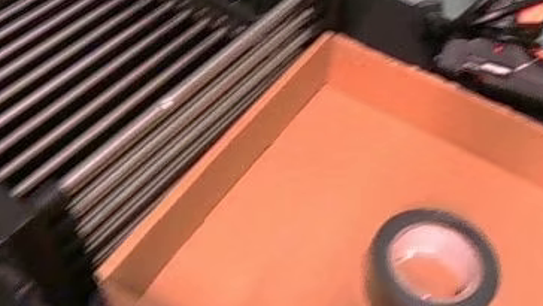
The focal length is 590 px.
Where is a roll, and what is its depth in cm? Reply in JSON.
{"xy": [433, 263], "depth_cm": 30.4}
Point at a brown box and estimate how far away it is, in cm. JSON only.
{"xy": [248, 260], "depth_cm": 30.0}
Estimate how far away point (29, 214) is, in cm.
20.9
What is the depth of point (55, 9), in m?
0.413
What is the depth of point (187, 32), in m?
0.393
